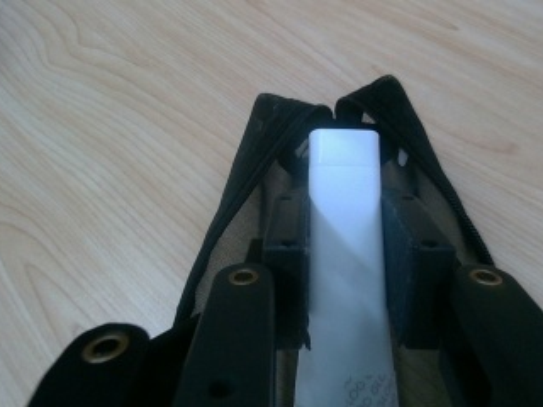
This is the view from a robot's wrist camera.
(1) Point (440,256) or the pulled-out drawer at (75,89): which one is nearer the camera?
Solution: Not in the image
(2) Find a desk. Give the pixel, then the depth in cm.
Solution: (100,170), 23.7 cm
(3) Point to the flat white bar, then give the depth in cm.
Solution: (341,221), 9.9 cm
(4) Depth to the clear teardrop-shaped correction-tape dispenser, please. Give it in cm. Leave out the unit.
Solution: No clear teardrop-shaped correction-tape dispenser in view
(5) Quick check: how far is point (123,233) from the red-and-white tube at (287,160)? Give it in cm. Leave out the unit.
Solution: Not in this picture
